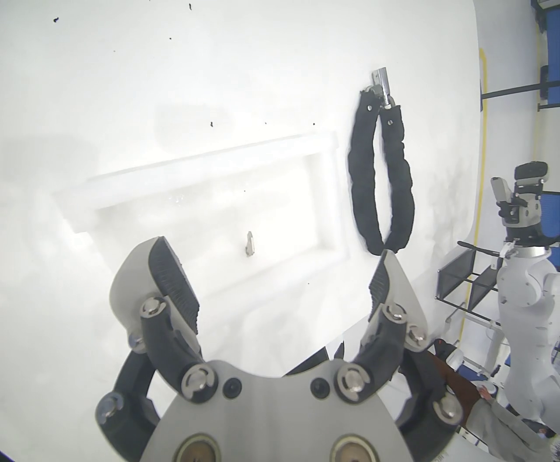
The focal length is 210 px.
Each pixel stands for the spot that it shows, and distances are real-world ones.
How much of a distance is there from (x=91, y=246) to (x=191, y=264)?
0.292ft

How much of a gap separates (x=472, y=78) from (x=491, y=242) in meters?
3.086

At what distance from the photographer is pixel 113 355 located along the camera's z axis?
205 mm

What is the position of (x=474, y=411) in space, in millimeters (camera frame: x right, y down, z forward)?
(1693, 1463, 1546)

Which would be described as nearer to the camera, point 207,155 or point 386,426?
point 386,426

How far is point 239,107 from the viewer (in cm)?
21.9

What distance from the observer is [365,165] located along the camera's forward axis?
295mm

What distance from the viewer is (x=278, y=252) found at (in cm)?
26.2

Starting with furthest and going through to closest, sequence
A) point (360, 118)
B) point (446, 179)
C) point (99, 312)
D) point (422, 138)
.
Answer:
point (446, 179)
point (422, 138)
point (360, 118)
point (99, 312)

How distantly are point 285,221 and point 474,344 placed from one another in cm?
397.6

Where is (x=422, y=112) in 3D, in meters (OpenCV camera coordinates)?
(0.269, -0.227, 0.362)

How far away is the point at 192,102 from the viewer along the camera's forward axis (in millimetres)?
199

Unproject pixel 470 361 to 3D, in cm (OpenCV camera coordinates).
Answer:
(260.5, 163.2, 254.2)

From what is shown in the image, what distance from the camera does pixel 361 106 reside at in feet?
0.925

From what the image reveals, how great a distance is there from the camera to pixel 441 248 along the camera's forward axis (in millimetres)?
504

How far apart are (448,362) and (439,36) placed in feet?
9.474

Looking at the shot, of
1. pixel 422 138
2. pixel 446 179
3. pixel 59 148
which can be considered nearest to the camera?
pixel 59 148

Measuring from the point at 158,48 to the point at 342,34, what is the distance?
9.07 inches

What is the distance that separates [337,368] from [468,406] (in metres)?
2.642

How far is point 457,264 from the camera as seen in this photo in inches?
84.55

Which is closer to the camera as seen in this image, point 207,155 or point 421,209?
point 207,155

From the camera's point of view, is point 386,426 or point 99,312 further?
point 99,312

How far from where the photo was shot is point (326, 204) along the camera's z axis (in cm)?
25.5
